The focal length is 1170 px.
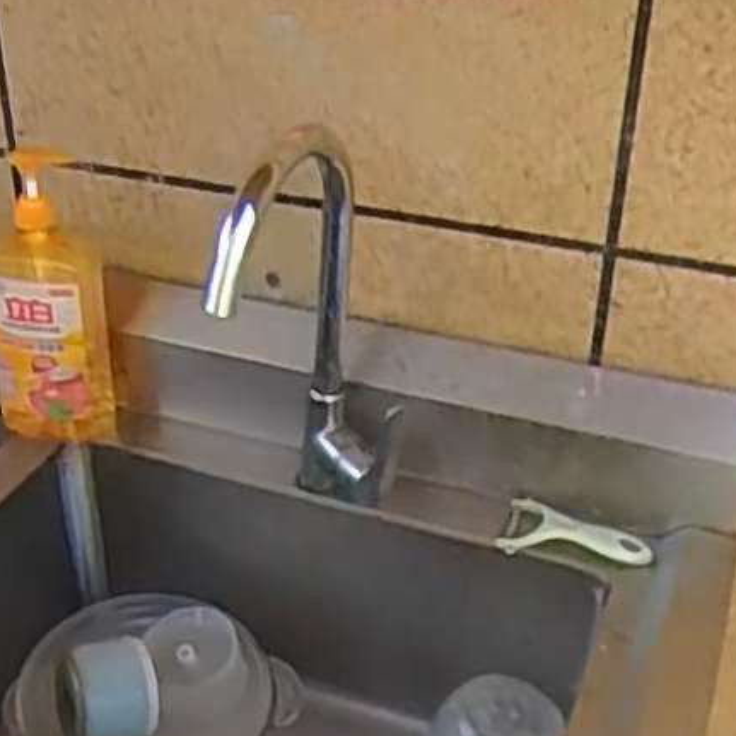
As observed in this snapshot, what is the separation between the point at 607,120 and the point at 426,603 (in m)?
0.450

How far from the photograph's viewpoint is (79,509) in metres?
1.100

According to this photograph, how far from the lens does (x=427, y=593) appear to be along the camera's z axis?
1.038 m

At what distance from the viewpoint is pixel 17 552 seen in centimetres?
109.2

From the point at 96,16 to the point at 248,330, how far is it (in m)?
0.292

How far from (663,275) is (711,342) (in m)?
0.065

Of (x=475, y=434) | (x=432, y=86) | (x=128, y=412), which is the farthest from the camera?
(x=128, y=412)

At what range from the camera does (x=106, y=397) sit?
1.083 m

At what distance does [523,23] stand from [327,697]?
623mm

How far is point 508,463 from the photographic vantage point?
99.4 centimetres

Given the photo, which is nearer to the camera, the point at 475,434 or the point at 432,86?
the point at 432,86

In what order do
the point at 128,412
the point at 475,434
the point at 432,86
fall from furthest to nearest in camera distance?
the point at 128,412
the point at 475,434
the point at 432,86

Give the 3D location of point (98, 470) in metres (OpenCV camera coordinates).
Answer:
(-0.257, 0.098, 1.102)

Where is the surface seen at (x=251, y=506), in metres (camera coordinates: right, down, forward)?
(-0.106, 0.126, 1.056)

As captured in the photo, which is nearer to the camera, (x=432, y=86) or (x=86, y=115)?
(x=432, y=86)

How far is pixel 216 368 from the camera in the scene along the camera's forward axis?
1.042 meters

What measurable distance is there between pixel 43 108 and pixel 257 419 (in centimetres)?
33.1

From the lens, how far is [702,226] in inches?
34.48

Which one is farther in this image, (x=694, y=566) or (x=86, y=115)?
(x=86, y=115)

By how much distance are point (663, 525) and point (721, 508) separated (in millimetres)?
49

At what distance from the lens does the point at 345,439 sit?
960mm

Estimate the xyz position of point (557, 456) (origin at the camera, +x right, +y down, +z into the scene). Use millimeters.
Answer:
(157, 74, 976)

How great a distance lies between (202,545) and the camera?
3.715 feet
